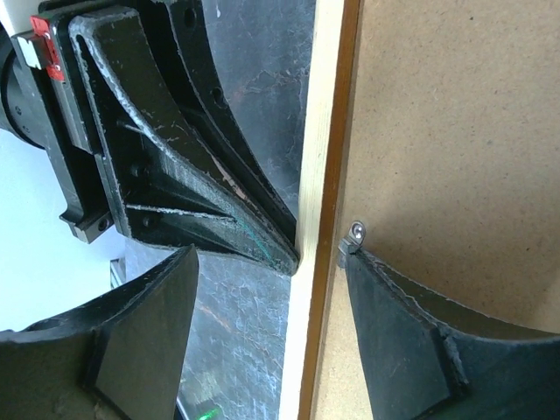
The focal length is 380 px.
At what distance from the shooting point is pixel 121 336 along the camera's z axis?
0.074 meters

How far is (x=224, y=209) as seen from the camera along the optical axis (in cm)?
16.2

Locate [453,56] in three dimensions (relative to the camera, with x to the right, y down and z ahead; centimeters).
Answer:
(5.1, -4.5, 11.1)

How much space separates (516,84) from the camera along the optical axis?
9.9 cm

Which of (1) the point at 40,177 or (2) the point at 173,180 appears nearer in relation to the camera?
(2) the point at 173,180

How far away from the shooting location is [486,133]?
10.7 cm

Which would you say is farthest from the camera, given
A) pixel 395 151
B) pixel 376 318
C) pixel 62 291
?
pixel 62 291

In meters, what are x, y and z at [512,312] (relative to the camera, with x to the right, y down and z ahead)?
(0.066, 0.029, 0.107)

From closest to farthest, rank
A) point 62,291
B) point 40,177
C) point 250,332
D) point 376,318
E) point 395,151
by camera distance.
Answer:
point 376,318 < point 395,151 < point 250,332 < point 40,177 < point 62,291

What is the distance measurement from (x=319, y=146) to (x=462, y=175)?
2.21 inches

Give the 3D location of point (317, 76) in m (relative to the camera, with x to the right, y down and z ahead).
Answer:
(0.014, -0.052, 0.147)

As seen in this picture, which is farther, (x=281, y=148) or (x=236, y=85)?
(x=236, y=85)

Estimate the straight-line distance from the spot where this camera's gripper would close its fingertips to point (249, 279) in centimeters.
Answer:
10.5

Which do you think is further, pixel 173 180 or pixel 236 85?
pixel 236 85

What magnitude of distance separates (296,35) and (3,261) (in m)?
0.553

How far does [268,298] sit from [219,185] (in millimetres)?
104

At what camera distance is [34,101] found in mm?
137

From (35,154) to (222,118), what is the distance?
0.445 m

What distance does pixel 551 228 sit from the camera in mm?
97

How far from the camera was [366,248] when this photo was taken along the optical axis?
148 mm

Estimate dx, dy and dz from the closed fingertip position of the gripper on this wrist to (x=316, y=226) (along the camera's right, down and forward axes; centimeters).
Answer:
(1.9, -1.0, 1.0)

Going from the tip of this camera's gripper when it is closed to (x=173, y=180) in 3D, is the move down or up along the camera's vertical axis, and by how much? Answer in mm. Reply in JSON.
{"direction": "up", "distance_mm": 30}

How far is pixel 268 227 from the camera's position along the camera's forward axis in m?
0.162

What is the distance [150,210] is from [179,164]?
0.139 feet

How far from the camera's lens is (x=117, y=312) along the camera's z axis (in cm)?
8.1

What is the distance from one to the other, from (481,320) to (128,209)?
143 millimetres

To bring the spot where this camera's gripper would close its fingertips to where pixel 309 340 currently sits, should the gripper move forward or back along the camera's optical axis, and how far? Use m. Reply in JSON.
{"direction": "forward", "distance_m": 0.027}
